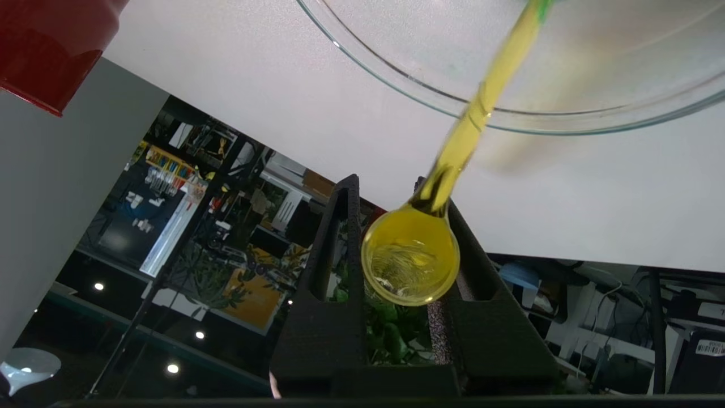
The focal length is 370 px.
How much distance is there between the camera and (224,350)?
4147 millimetres

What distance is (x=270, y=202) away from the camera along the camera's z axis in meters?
3.009

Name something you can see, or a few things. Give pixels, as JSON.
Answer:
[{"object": "beaker", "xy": [396, 74]}]

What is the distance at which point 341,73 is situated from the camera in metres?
0.201

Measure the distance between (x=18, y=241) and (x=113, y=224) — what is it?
12.408ft

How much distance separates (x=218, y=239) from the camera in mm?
2628

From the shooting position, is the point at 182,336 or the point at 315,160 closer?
the point at 315,160

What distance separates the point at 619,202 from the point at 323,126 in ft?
0.680

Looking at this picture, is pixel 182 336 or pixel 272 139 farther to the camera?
pixel 182 336

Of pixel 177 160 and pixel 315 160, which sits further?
pixel 177 160

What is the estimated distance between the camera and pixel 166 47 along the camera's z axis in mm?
306

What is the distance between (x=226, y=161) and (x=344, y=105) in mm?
1219

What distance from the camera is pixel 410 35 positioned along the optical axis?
0.145 m

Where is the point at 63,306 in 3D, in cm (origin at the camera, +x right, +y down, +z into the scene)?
(-313.5, 111.6, 384.0)

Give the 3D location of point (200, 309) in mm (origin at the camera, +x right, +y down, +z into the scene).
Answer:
(-1757, 1205, 4040)

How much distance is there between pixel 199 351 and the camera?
4077mm

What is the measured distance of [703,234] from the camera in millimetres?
173

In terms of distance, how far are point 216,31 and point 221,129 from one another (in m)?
2.854
